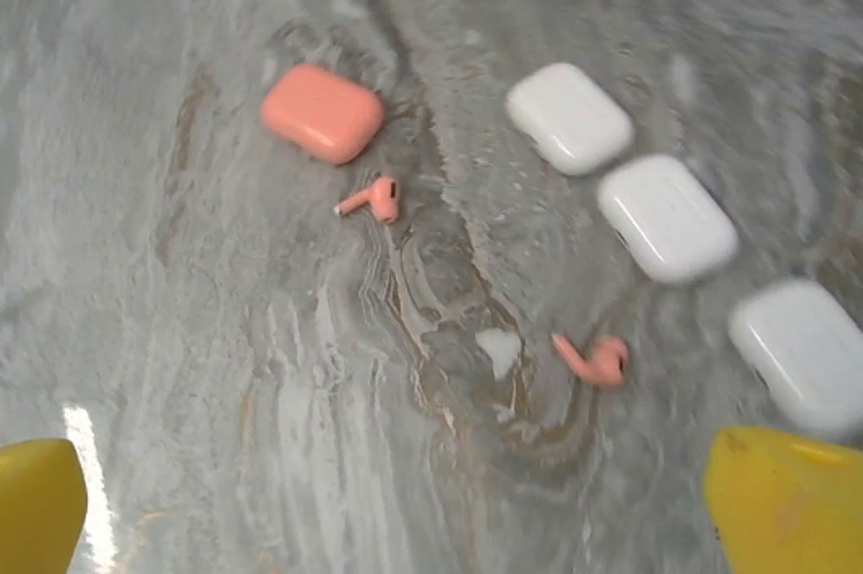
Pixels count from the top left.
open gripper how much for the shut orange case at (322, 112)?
Around 2.4 in.
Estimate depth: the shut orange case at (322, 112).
Around 12.5 in.
